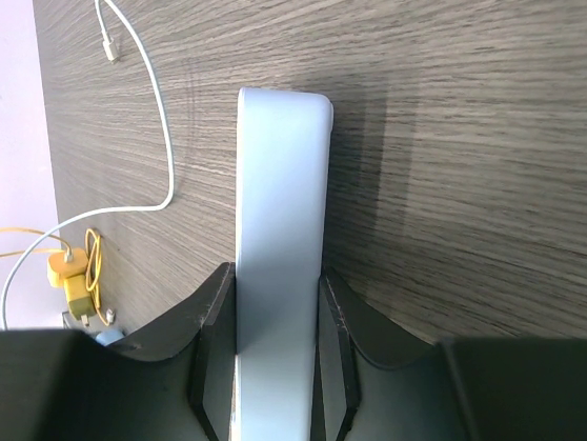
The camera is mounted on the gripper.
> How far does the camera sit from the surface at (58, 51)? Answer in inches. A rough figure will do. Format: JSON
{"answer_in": 20}
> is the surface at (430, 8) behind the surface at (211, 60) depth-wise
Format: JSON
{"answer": false}
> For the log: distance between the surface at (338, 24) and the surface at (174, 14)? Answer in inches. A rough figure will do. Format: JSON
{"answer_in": 5}
